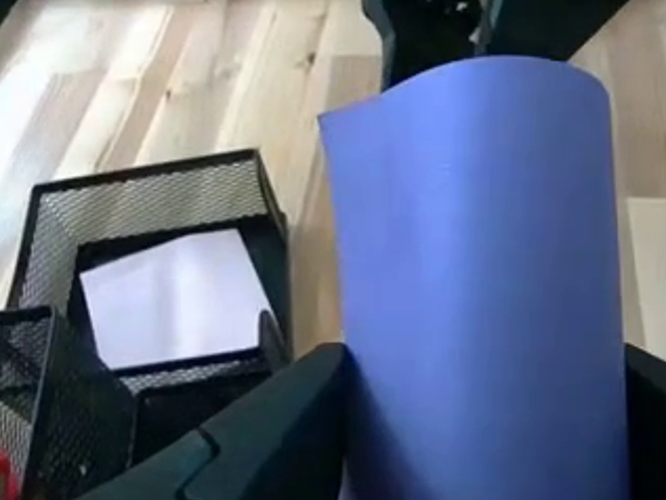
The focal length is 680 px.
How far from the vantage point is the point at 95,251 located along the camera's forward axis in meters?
0.354

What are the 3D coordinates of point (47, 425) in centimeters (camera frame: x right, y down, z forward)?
(-8.2, 5.1, 20.7)

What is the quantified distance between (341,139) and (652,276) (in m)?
0.243

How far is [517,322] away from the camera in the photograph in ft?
0.270

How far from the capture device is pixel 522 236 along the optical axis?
0.084m

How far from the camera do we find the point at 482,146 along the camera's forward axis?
85 mm

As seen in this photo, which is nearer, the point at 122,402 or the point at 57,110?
the point at 122,402

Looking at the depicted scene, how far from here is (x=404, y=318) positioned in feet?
0.292

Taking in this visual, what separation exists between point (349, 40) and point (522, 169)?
37.0 cm

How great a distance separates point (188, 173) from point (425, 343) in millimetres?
249

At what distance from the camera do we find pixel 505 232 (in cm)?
8.4

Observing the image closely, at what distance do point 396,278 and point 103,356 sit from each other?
25.3 cm

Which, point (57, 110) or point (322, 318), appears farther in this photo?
point (57, 110)

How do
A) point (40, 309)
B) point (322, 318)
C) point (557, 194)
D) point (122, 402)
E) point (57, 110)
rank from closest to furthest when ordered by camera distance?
point (557, 194) → point (40, 309) → point (122, 402) → point (322, 318) → point (57, 110)

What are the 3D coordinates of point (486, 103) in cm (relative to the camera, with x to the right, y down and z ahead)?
(2.0, -1.9, 8.6)

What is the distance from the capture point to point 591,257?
86mm

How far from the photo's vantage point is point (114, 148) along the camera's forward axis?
1.343 ft

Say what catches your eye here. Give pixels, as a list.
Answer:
- black mesh organizer [154,276]
